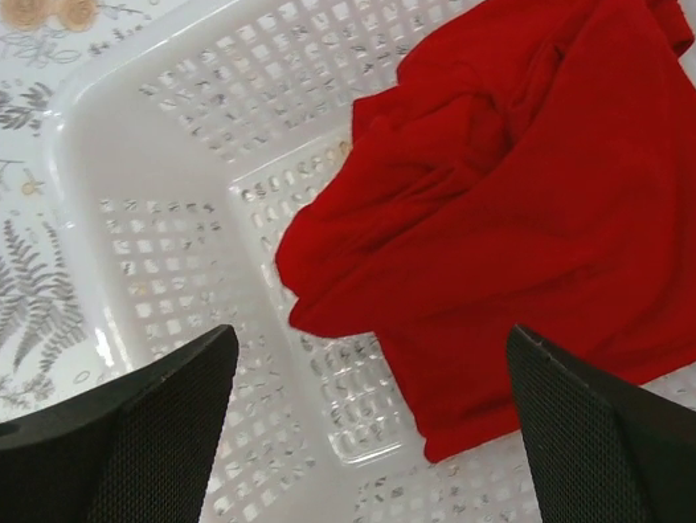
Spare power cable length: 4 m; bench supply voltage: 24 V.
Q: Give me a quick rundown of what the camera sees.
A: A white perforated plastic basket sits on a pale surface with a fern and flower print. A red cloth lies across the right side of the basket. Two dark, textured gripper fingers come in from the bottom of the frame.
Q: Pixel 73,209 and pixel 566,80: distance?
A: Around 21.8 cm
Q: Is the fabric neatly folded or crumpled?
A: Loosely crumpled
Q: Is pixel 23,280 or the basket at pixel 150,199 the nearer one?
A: The basket at pixel 150,199
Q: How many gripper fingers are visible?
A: Two gripper fingers are visible.
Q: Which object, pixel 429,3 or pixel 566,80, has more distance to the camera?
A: Pixel 429,3
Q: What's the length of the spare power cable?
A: The spare power cable is 4 m long.
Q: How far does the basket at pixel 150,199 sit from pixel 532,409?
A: Around 21.6 cm
